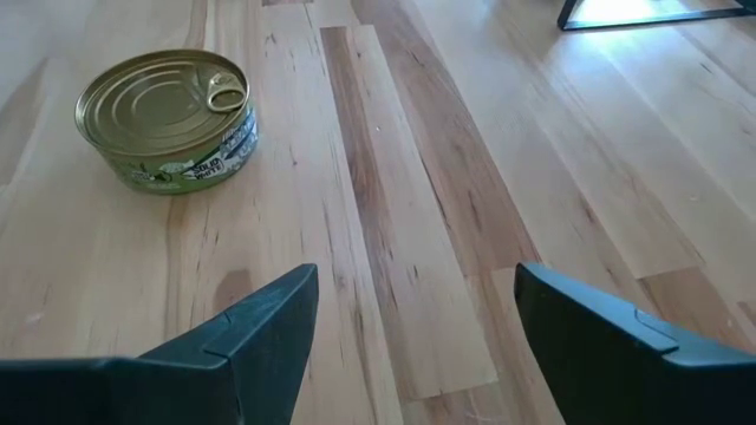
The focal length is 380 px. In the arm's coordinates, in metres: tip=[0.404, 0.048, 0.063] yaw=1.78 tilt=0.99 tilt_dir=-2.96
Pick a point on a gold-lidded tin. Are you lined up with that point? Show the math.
Gold-lidded tin: pixel (165, 118)
Going straight down, the gripper lands at: (403, 352)
Gap right in the image ≈ -0.122 m
Gap up in the image ≈ 0.106 m
Image right, in the arm's axes = (cos(yaw), sin(yaw)) = (cos(1.78), sin(1.78)) = (-0.208, 0.978)
Image up, in the arm's axes = (-sin(yaw), cos(yaw)) = (-0.978, -0.208)
Move = gap right × image right + gap up × image up = -0.122 × (-0.208, 0.978) + 0.106 × (-0.978, -0.208) = (-0.078, -0.141) m
Target = tip + move = (0.404, 0.048) + (-0.078, -0.141) = (0.326, -0.093) m
Distance to move = √((-0.078)² + (-0.141)²) = 0.161 m
Lined up (within 0.02 m)? 0.161 ≥ 0.02, so no
